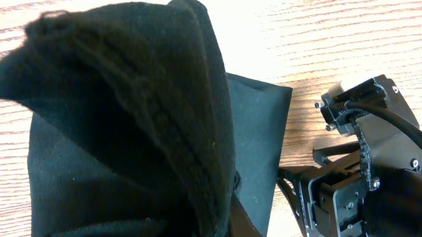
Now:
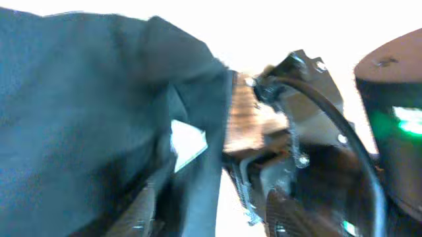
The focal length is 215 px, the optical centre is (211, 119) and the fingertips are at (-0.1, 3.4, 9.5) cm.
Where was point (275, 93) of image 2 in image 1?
[347, 115]
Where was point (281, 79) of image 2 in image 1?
[358, 104]
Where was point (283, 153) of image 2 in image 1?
[352, 175]
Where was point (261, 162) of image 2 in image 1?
[332, 183]
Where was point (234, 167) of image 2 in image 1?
[300, 185]
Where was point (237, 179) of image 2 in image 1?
[302, 197]
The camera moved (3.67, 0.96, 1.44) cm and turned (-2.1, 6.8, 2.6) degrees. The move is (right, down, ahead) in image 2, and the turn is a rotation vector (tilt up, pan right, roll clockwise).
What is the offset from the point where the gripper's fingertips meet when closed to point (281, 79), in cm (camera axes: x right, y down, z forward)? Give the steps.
Same point in image 1: (358, 104)
Lens distortion: small
With the camera's turn undone = (358, 104) rotated by (2.1, -6.8, -2.6) degrees = (323, 92)
Shift in x = 323 - 281 = 42 px
Pixels from centre = 323 - 211 = 112 px
Depth = (focal length * move right - pixels from centre * move ahead) / shift = (215 * 3.67 - 112 * 1.44) / 42 = (789.05 - 161.28) / 42 = 627.77 / 42 = 14.9 cm
Right of the camera = (x - centre x) * depth / focal length = (281 - 211) * 14.9 / 215 = 4.9 cm
Down from the camera = (y - centre y) * depth / focal length = (79 - 119) * 14.9 / 215 = -2.8 cm
From the fingertips = (right, down, depth) - fingertips = (4.9, -2.8, 14.9) - (-0.1, 3.4, 9.5) = (5.0, -6.2, 5.4) cm
If I closed now, would that point be between the fingertips? no
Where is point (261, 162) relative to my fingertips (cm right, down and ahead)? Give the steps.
Same point in image 1: (332, 183)
Lens distortion: small
With the camera's turn undone = (332, 183) rotated by (2.1, -6.8, -2.6) degrees = (302, 167)
Shift in x = 302 - 261 = 41 px
Pixels from centre = 302 - 211 = 91 px
Depth = (focal length * move right - pixels from centre * move ahead) / shift = (215 * 3.67 - 91 * 1.44) / 41 = (789.05 - 131.04) / 41 = 658.01 / 41 = 16.0 cm
Right of the camera = (x - centre x) * depth / focal length = (261 - 211) * 16.0 / 215 = 3.7 cm
Down from the camera = (y - centre y) * depth / focal length = (162 - 119) * 16.0 / 215 = 3.2 cm
From the fingertips = (right, down, depth) - fingertips = (3.7, 3.2, 16.0) - (-0.1, 3.4, 9.5) = (3.8, -0.2, 6.5) cm
If I closed now, would that point be between the fingertips? no
